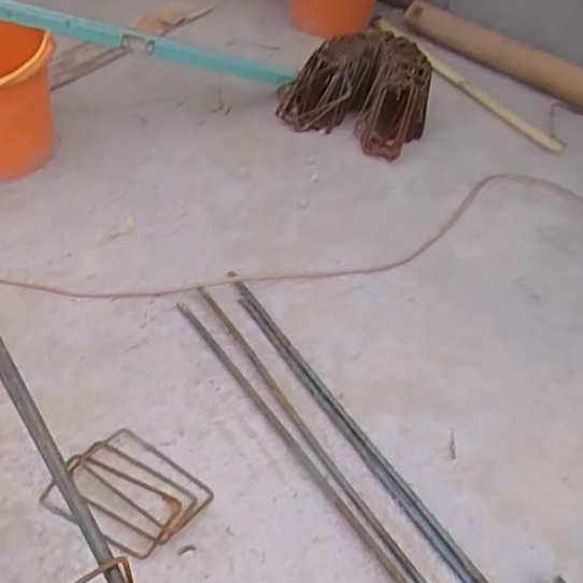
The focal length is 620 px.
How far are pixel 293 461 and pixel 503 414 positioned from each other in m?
0.292

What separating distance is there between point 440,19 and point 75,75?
3.053ft

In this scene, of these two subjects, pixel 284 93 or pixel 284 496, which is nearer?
pixel 284 496

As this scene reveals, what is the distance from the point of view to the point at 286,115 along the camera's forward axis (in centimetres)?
128.9

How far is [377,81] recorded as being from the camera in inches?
49.83

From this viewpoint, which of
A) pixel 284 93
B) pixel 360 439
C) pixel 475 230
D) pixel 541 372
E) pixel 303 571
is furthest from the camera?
pixel 284 93

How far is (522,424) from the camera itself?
2.653ft

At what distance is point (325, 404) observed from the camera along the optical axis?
0.804 metres

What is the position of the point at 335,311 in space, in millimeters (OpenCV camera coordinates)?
(66, 30, 942)

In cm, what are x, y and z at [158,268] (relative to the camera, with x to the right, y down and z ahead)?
(-23.3, -4.1, 108.6)

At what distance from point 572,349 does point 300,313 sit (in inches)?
15.85

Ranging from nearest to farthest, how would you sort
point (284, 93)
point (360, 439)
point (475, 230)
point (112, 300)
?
point (360, 439) → point (112, 300) → point (475, 230) → point (284, 93)

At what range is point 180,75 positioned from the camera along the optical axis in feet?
4.406

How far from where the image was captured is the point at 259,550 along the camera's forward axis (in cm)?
67.3

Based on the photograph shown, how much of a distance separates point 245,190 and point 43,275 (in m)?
0.399

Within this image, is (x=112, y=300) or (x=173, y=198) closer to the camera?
(x=112, y=300)

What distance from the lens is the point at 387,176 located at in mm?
1230

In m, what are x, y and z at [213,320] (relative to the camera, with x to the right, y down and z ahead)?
(-0.116, 0.042, 0.917)

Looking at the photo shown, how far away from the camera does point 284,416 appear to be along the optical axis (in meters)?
0.793

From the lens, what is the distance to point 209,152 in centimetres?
127.2

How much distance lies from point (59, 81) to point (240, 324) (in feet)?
2.785

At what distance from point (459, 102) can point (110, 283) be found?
907mm

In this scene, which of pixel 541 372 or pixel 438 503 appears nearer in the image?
pixel 438 503
